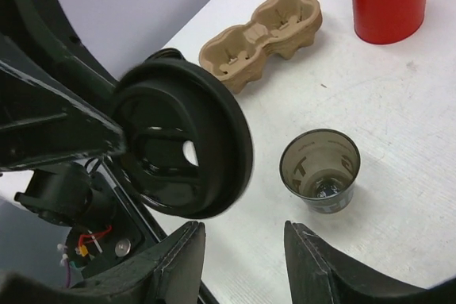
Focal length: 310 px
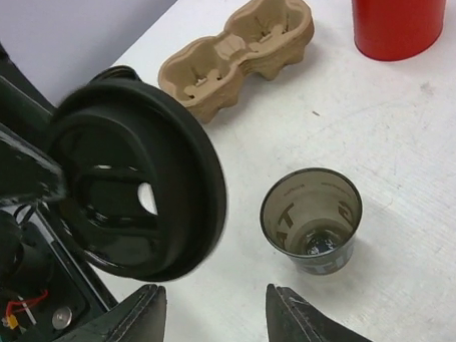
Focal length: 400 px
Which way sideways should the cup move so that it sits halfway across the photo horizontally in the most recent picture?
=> left
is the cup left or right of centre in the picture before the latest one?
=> right
